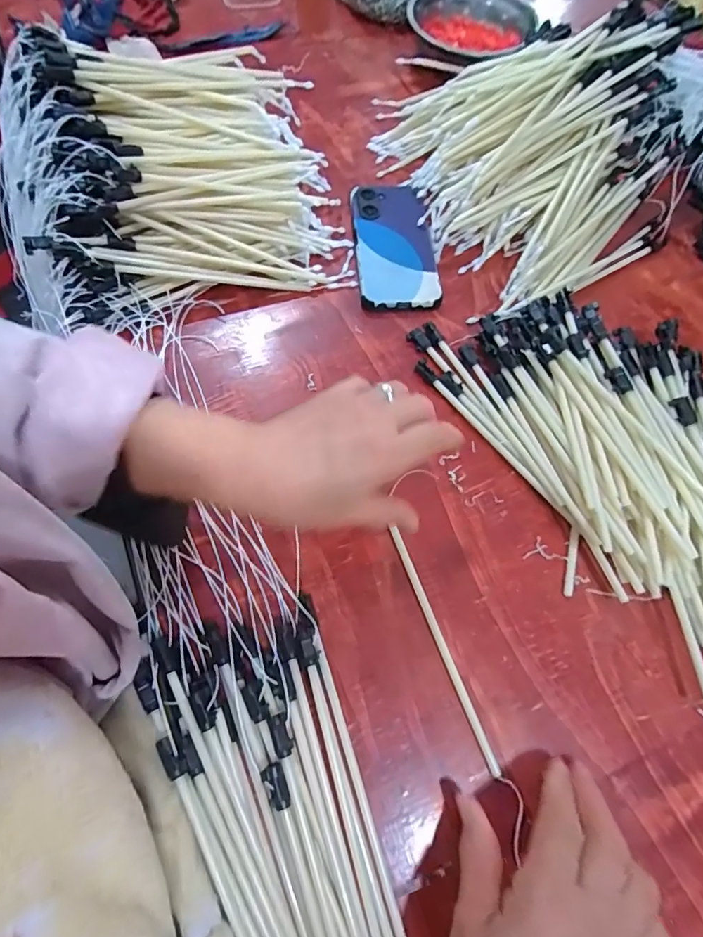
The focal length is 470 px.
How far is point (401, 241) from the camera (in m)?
0.473
